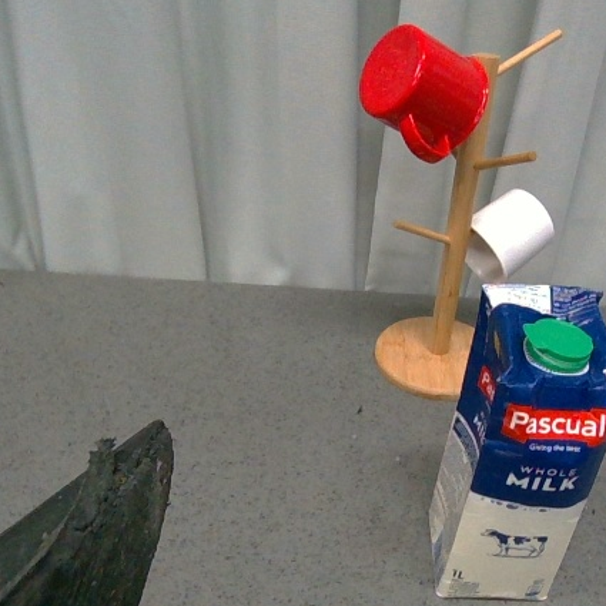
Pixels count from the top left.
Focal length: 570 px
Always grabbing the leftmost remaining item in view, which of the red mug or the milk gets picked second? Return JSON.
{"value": "the milk"}
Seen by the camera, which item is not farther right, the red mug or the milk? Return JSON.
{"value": "the red mug"}
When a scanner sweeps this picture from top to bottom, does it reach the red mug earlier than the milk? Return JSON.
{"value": "yes"}
